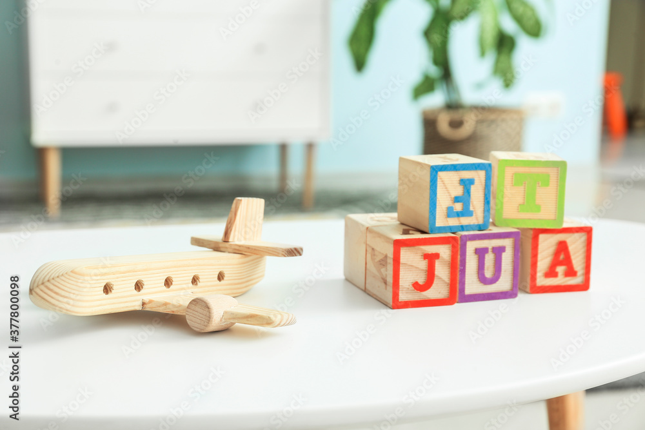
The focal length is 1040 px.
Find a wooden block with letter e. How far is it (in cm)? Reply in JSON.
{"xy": [444, 193], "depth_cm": 68.7}
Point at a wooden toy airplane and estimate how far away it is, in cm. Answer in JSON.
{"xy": [174, 279], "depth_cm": 67.4}
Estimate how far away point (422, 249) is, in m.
0.687
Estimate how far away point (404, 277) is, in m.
0.687
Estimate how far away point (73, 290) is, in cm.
63.0
